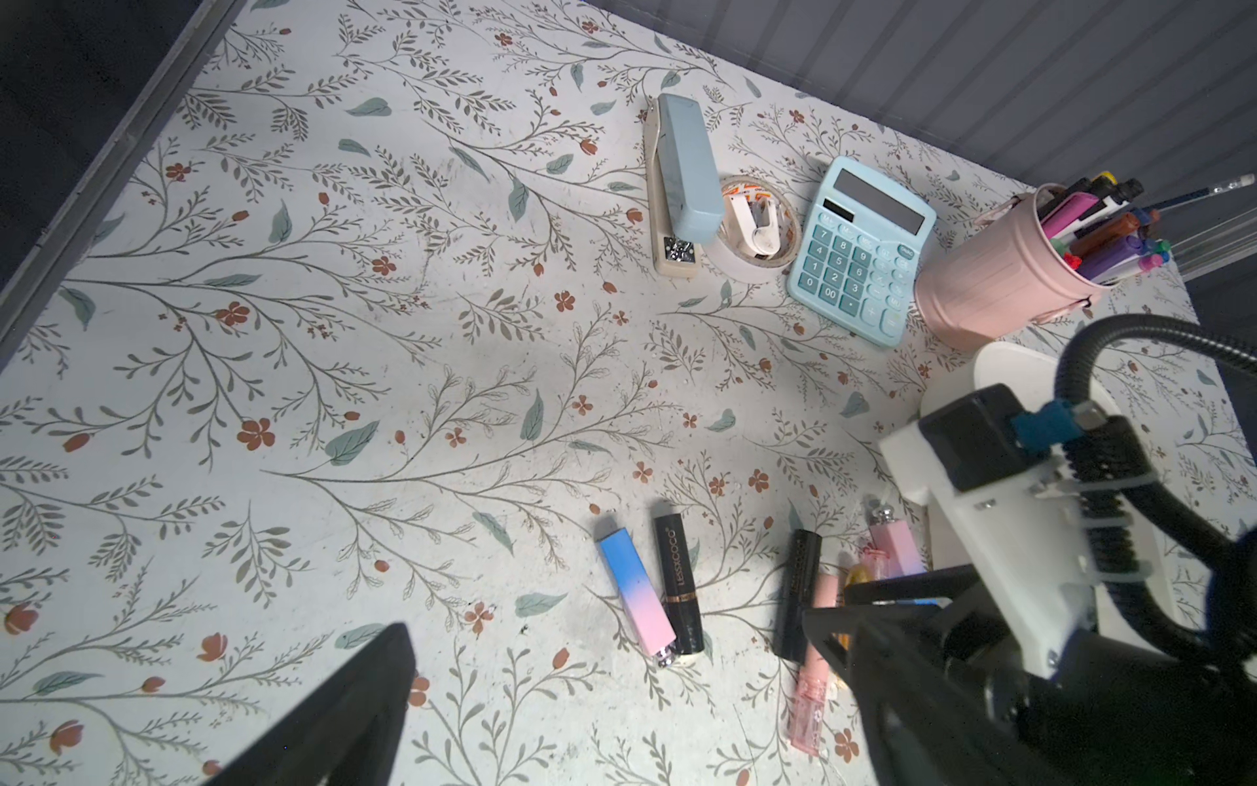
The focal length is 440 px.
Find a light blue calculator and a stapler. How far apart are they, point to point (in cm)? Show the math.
Light blue calculator: at (871, 222), depth ≈ 42.3 cm
Stapler: at (683, 184), depth ≈ 32.4 cm
Gap in the image plane ≈ 19.3 cm
Depth gap = 42.3 - 32.4 = 9.9 cm
Distance = sqrt(gap in the image plane^2 + depth gap^2) = sqrt(19.3^2 + 9.9^2) = 21.7 cm
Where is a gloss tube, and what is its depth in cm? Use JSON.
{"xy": [670, 530], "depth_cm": 28.7}
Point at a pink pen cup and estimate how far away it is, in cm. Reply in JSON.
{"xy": [1001, 285], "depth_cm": 37.3}
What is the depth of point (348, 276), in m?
0.30
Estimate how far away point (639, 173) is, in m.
0.40
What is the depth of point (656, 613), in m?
0.27
